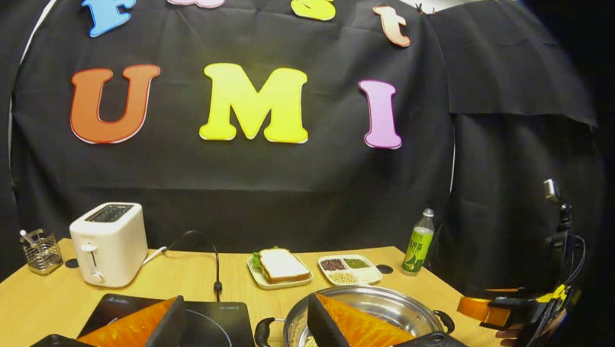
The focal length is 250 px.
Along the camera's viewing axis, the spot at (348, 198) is 834 millimetres out.
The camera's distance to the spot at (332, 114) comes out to 797 millimetres.
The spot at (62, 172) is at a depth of 474 millimetres.
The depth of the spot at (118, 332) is 63 millimetres.
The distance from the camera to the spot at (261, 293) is 455 millimetres.
